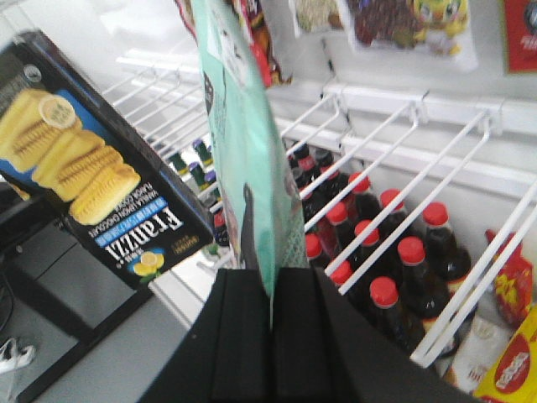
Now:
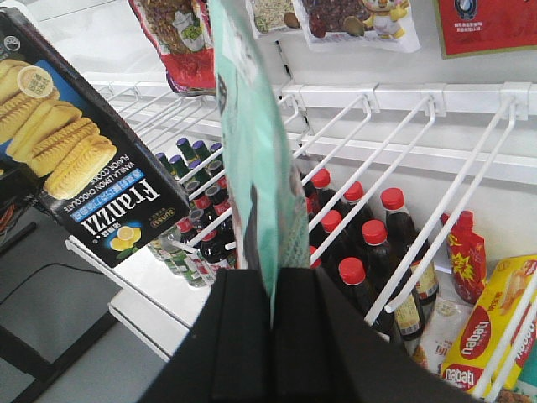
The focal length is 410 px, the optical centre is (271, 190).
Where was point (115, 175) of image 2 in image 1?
[138, 202]
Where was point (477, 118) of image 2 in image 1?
[535, 139]
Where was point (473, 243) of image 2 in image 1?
[521, 266]
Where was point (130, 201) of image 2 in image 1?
[153, 228]
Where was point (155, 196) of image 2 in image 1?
[178, 224]
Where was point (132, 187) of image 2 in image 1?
[155, 215]
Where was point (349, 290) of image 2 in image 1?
[379, 312]
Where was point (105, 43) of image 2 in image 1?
[149, 25]
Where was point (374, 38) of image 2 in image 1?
[426, 53]
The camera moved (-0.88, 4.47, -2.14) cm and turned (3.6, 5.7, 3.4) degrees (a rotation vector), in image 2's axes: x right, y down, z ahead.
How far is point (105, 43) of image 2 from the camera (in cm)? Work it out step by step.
Match in image 1: (149, 25)
Lens distortion: small
Without the rotation = (149, 25) rotated by (-3.6, -5.7, -3.4) degrees = (97, 58)
Shift in y = 58 - 43 = 15 px
Pixels from centre = 58 - 190 = -132 px
Depth = (focal length · move down - pixels from centre · move ahead) / shift = (410 · 4.47 - (-132) · (-2.14)) / 15 = (1832.7 - 282.48) / 15 = 1550.22 / 15 = 103.3 cm
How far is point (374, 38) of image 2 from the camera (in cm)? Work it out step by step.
Match in image 1: (426, 53)
Lens distortion: small
Without the rotation = (426, 53) rotated by (-3.6, -5.7, -3.4) degrees = (371, 77)
Shift in y = 77 - 38 = 39 px
Pixels from centre = 77 - 190 = -113 px
Depth = (focal length · move down - pixels from centre · move ahead) / shift = (410 · 4.47 - (-113) · (-2.14)) / 39 = (1832.7 - 241.82) / 39 = 1590.88 / 39 = 40.8 cm
